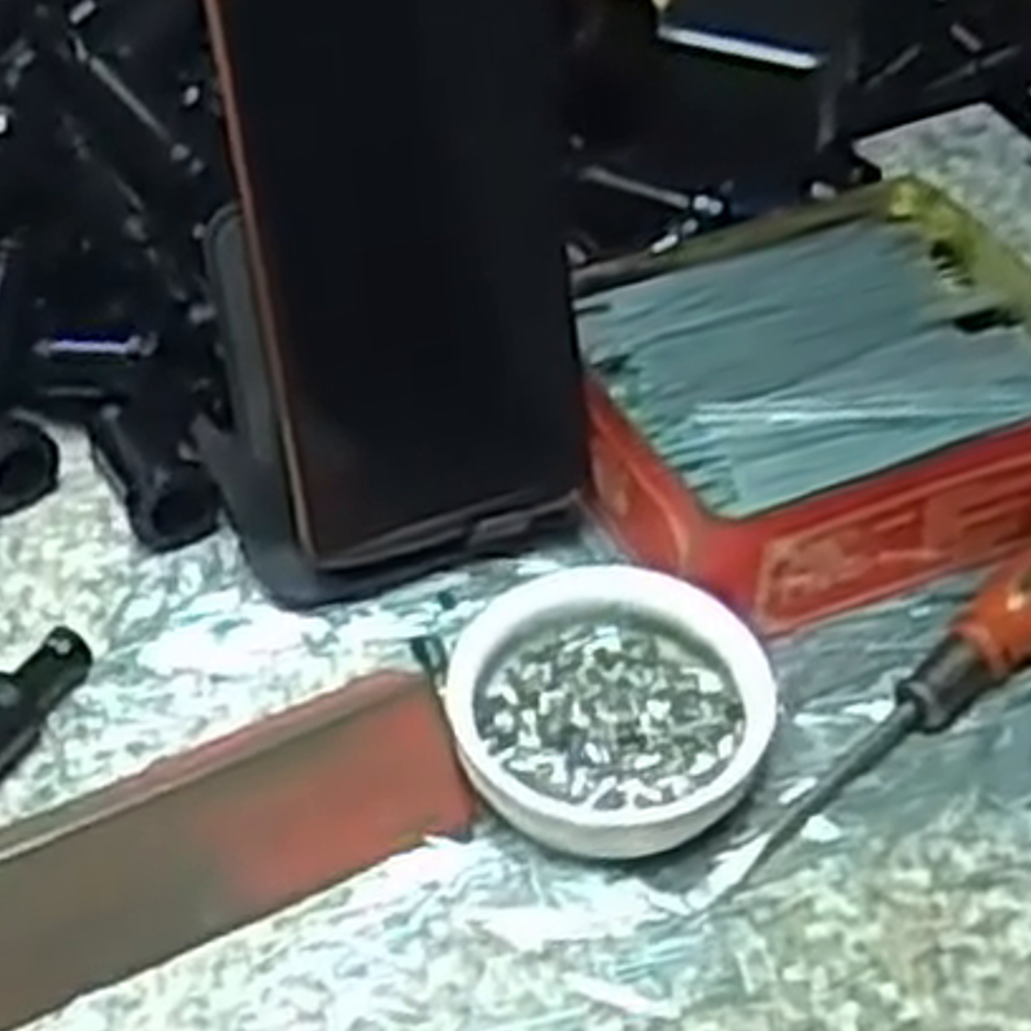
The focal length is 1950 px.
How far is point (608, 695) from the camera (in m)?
0.440
